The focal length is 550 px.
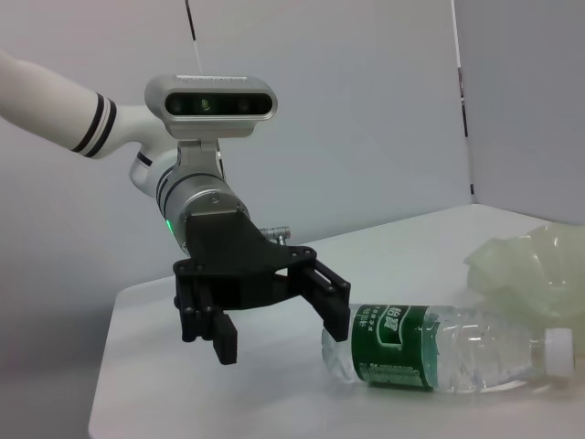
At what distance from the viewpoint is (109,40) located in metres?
0.801

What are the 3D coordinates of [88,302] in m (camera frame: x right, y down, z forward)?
(-0.321, 0.125, 0.852)

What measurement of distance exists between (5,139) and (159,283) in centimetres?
29.2

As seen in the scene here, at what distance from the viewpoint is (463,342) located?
39.6 centimetres

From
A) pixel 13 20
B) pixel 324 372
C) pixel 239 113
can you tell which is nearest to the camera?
pixel 239 113

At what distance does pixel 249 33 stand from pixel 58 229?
1.329 ft

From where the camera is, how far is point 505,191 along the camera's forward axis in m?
0.856

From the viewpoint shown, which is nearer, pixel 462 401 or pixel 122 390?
pixel 462 401

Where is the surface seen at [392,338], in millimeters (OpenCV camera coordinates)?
(69, 87, 409)

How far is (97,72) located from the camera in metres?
0.806

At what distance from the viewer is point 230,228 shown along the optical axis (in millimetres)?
378

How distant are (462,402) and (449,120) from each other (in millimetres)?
605

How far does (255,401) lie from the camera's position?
45.0 cm

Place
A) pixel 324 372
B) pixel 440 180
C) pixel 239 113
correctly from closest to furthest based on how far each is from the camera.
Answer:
pixel 239 113, pixel 324 372, pixel 440 180

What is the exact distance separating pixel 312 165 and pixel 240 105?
1.675ft

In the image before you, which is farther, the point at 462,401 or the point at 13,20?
the point at 13,20

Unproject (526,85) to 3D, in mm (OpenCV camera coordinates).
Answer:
(308, -183, 756)

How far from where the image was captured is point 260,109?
1.283 feet

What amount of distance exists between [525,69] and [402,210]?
29.0cm

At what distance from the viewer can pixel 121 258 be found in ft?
2.790

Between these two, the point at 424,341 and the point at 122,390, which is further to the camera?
the point at 122,390

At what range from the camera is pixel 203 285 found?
33.2 cm

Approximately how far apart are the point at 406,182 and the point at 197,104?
0.601 metres
